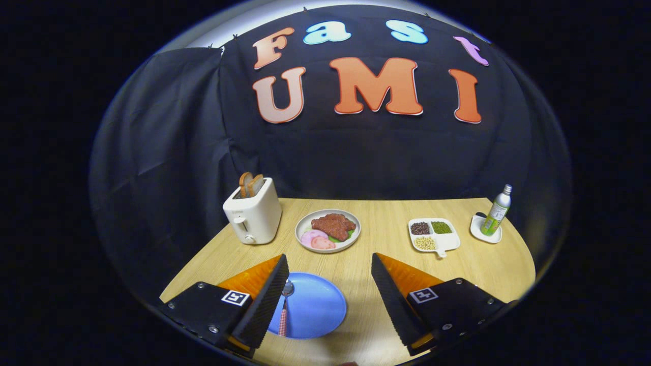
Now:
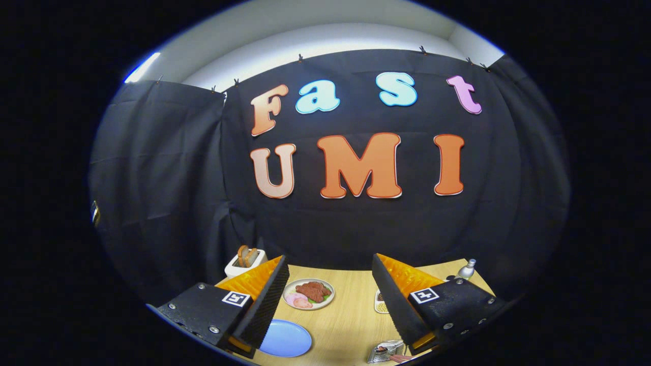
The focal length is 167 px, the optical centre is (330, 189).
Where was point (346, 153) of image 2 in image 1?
[361, 71]
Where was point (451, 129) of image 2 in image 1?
[464, 69]
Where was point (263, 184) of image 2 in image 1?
[267, 111]
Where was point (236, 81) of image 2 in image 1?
[235, 36]
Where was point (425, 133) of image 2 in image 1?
[440, 65]
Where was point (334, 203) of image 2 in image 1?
[350, 119]
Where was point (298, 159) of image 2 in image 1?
[308, 80]
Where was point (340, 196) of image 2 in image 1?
[357, 111]
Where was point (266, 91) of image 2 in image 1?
[270, 34]
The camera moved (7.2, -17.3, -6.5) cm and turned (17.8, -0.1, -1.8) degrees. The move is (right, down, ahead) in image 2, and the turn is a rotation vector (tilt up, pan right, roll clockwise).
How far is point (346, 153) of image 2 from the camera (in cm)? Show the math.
In image 1: (361, 71)
Lens distortion: too large to triangulate
Estimated depth ~ 69.1 cm
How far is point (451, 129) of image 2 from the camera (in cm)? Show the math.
In image 1: (464, 69)
Lens distortion: too large to triangulate
Estimated depth ~ 55.7 cm
